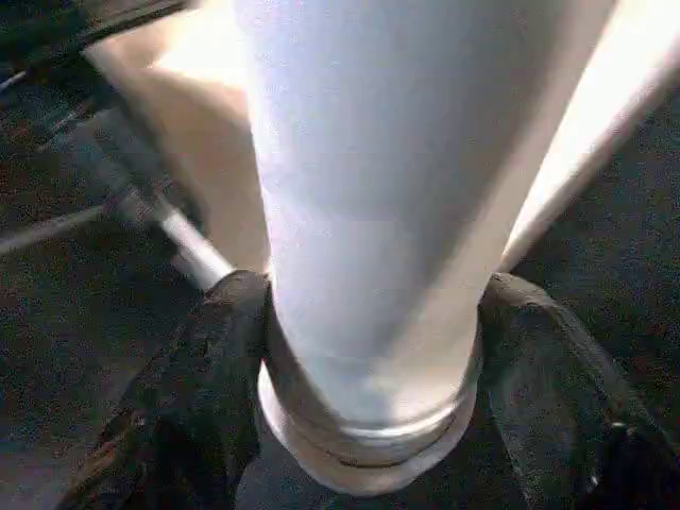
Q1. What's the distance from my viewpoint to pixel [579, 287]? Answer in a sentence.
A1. I'd estimate 14.2 cm.

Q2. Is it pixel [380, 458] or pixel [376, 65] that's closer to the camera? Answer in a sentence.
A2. Pixel [376, 65] is closer to the camera.

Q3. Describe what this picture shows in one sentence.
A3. A large, smooth white cylindrical object with a ringed end sits between two dark gripper fingers, with a blurry pale panel and some rods against a dark background.

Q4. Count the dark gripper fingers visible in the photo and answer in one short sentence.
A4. There are two dark gripper fingers.

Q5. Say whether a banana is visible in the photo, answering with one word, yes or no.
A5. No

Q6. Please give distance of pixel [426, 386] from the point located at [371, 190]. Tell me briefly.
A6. approx 4.8 cm

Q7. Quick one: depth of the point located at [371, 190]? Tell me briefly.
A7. Roughly 5.7 cm.

